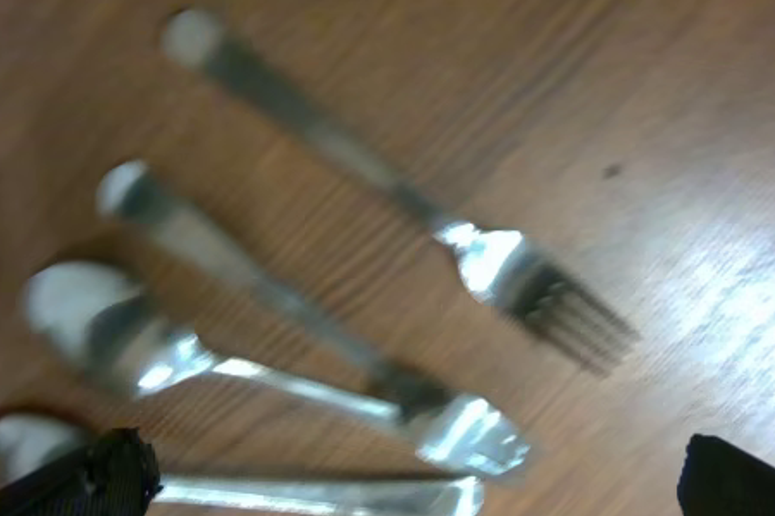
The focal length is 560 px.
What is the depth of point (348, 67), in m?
0.194
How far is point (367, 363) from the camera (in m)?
0.210
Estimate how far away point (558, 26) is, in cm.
19.7
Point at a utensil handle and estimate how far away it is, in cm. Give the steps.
Pixel: (378, 411)
Opposite edges: (222, 361), (402, 421)
Size in pixels = sqrt((402 - 222)**2 + (421 - 361)**2) = 190 px
Physical size ~ 7.1 cm
Distance from the camera = focal length * physical size / size in pixels = 560 * 7.1 / 190 = 20.9 cm
